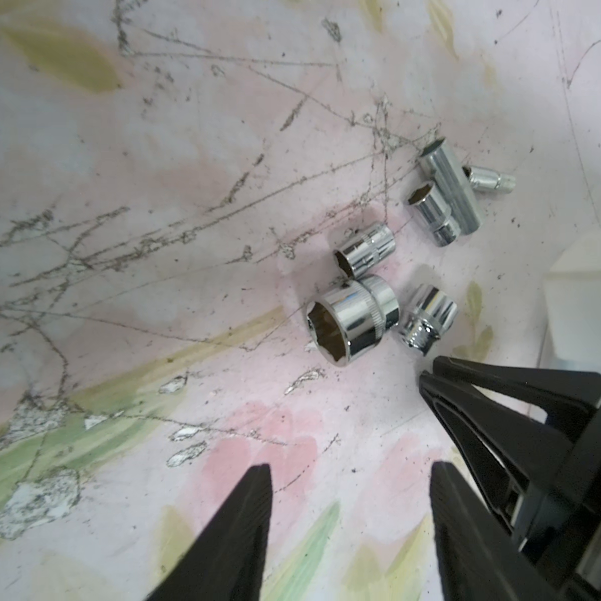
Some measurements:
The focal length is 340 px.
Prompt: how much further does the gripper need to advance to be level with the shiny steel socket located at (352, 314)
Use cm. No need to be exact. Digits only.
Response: 6

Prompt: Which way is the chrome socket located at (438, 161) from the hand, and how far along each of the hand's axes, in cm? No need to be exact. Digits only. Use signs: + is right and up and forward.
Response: (4, 7, 11)

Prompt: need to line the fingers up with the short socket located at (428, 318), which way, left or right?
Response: right

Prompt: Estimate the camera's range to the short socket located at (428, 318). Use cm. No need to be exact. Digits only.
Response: 18

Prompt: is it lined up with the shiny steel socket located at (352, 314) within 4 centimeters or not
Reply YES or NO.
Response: YES

